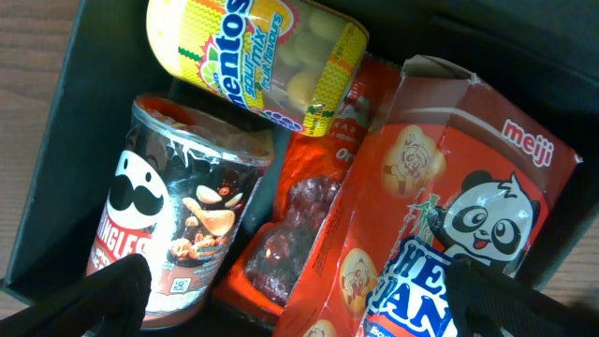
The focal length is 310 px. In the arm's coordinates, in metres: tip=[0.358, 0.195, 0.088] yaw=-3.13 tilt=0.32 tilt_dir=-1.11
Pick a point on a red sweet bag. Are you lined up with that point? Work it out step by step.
Red sweet bag: at (300, 211)
Spot straight below the gripper: (314, 220)
Error right in the image ~ -0.007 m
Error up in the image ~ 0.003 m
Image right, in the arm's axes = (cos(yaw), sin(yaw)) = (cos(-3.13), sin(-3.13)) = (-1.000, -0.012)
Image up, in the arm's axes = (-sin(yaw), cos(yaw)) = (0.012, -1.000)
Move = error right * image right + error up * image up = -0.007 * (-1.000, -0.012) + 0.003 * (0.012, -1.000) = (0.007, -0.003) m
New position = tip + move = (0.358, 0.195) + (0.007, -0.003) = (0.365, 0.192) m
Length of the move = sqrt(0.007**2 + (-0.003)**2) = 0.008 m
Lined up (within 0.02 m)? 0.008 < 0.02, so yes
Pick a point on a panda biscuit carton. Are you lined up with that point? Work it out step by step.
Panda biscuit carton: at (462, 168)
Spot straight below the gripper: (314, 220)
Error right in the image ~ 0.053 m
Error up in the image ~ 0.033 m
Image right, in the arm's axes = (cos(yaw), sin(yaw)) = (cos(-3.13), sin(-3.13)) = (-1.000, -0.012)
Image up, in the arm's axes = (-sin(yaw), cos(yaw)) = (0.012, -1.000)
Move = error right * image right + error up * image up = 0.053 * (-1.000, -0.012) + 0.033 * (0.012, -1.000) = (-0.053, -0.034) m
New position = tip + move = (0.358, 0.195) + (-0.053, -0.034) = (0.305, 0.161) m
Length of the move = sqrt((-0.053)**2 + (-0.034)**2) = 0.063 m
Lined up (within 0.02 m)? 0.063 >= 0.02, so no
